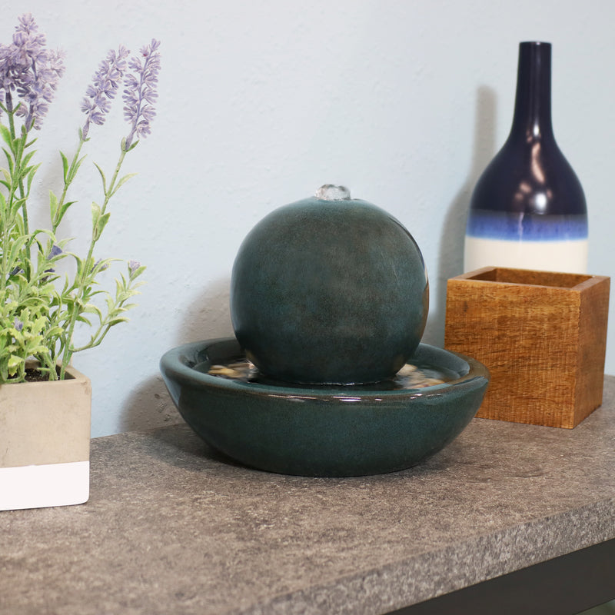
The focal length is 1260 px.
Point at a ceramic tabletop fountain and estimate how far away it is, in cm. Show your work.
Pixel: (327, 350)
Endpoints: (297, 473), (361, 201)
Size in pixels = √((361 − 297)² + (473 − 201)²) = 279 px
True size ≈ 16.7 cm
Depth = focal length × true size ÷ size in pixels = 1260 × 16.7 ÷ 279 = 75.4 cm
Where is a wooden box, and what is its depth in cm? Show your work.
Pixel: (532, 340)
Endpoints: (467, 273), (596, 407)
Size in pixels = √((596 − 467)² + (407 − 273)²) = 186 px
True size ≈ 13.1 cm
Depth = focal length × true size ÷ size in pixels = 1260 × 13.1 ÷ 186 = 88.7 cm
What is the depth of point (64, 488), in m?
0.707
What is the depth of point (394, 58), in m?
1.012
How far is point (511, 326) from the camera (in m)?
0.886
